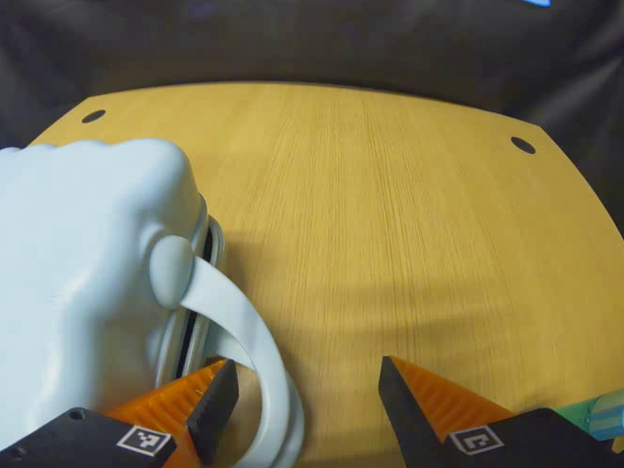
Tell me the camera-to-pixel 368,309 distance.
249 mm
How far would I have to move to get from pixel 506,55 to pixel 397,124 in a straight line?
313 mm
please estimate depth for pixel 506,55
395 mm
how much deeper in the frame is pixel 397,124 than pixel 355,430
274 mm
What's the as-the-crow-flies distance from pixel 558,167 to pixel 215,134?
624 mm
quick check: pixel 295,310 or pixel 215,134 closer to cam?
pixel 295,310
